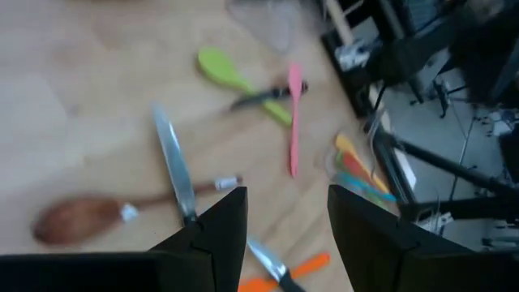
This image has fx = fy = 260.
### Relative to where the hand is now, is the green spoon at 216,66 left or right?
left

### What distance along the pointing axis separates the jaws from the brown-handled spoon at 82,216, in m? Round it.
0.10 m

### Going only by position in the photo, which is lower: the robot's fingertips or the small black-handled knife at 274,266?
the small black-handled knife at 274,266

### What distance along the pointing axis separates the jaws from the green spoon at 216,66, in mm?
295 mm

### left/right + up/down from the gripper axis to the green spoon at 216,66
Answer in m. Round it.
left: 0.08 m, up: 0.04 m

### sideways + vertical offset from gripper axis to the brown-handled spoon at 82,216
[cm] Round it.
left: 17 cm, down: 8 cm

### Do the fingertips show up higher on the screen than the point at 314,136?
no

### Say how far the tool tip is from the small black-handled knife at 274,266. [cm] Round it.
28 cm

